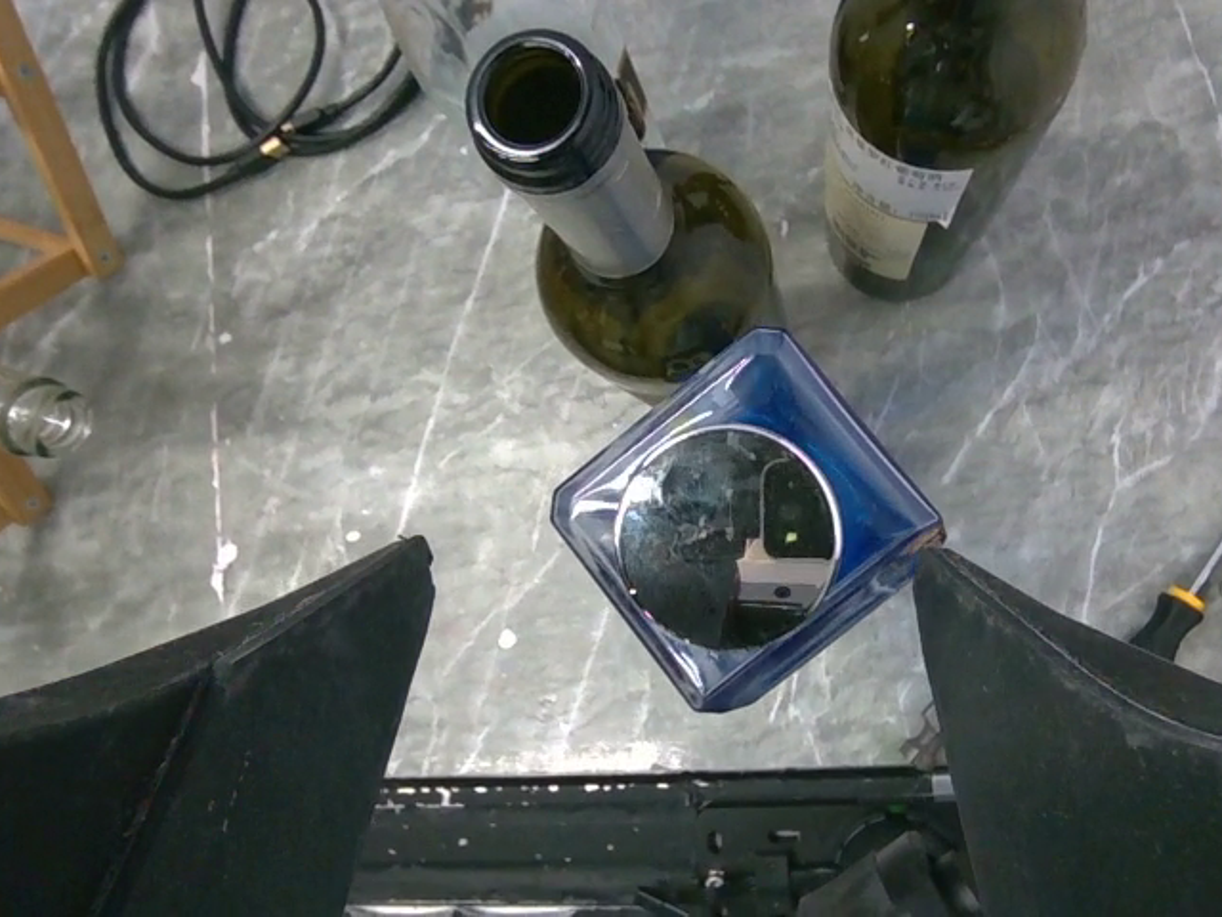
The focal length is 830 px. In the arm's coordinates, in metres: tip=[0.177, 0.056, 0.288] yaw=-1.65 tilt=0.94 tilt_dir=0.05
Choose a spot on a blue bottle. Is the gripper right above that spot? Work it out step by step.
Blue bottle: pixel (743, 520)
Going straight down, the gripper lands at: (668, 558)
Gap right in the picture ≈ 0.015 m
Gap up in the picture ≈ 0.006 m
Picture right, in the arm's axes = (cos(yaw), sin(yaw)) = (cos(-1.65), sin(-1.65)) = (-0.079, -0.997)
Picture up, in the arm's axes = (-sin(yaw), cos(yaw)) = (0.997, -0.079)
Move = gap right × picture right + gap up × picture up = 0.015 × (-0.079, -0.997) + 0.006 × (0.997, -0.079) = (0.005, -0.015) m
Goal = tip + move = (0.177, 0.056) + (0.005, -0.015) = (0.182, 0.041) m
Distance to move = √(0.005² + (-0.015)²) = 0.016 m
Lined up (within 0.02 m)? 0.016 < 0.02, so yes
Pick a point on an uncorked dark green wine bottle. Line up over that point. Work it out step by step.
Uncorked dark green wine bottle: pixel (951, 67)
Going straight down, the gripper lands at: (668, 558)
Gap right in the picture ≈ 0.062 m
Gap up in the picture ≈ 0.129 m
Picture right, in the arm's axes = (cos(yaw), sin(yaw)) = (cos(-1.65), sin(-1.65)) = (-0.079, -0.997)
Picture up, in the arm's axes = (-sin(yaw), cos(yaw)) = (0.997, -0.079)
Move = gap right × picture right + gap up × picture up = 0.062 × (-0.079, -0.997) + 0.129 × (0.997, -0.079) = (0.124, -0.072) m
Goal = tip + move = (0.177, 0.056) + (0.124, -0.072) = (0.301, -0.016) m
Distance to move = √(0.124² + (-0.072)²) = 0.143 m
Lined up already (within 0.02 m)? 0.143 ≥ 0.02, so no
